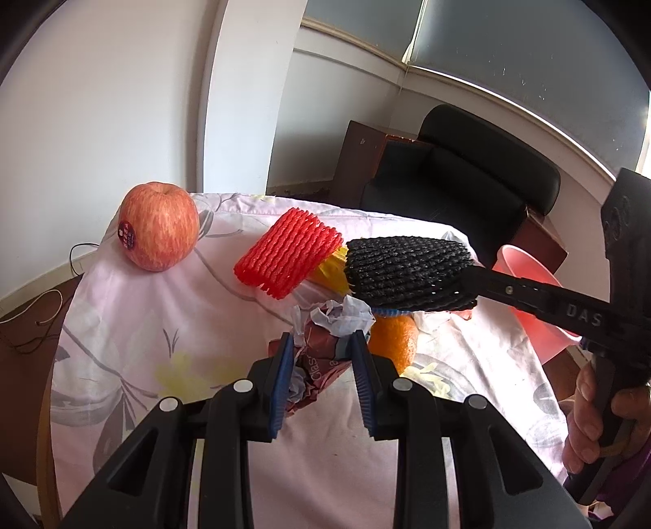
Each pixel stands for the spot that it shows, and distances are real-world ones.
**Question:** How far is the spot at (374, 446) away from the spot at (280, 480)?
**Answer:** 6.6 centimeters

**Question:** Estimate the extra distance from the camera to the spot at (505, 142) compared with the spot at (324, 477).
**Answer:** 74.1 centimeters

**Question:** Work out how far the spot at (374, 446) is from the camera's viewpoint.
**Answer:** 13.7 centimeters

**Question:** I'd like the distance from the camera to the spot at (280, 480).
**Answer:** 10.8 centimeters

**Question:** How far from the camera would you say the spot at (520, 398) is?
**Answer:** 17.9 centimeters

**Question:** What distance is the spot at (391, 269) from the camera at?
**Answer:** 16.4 centimeters

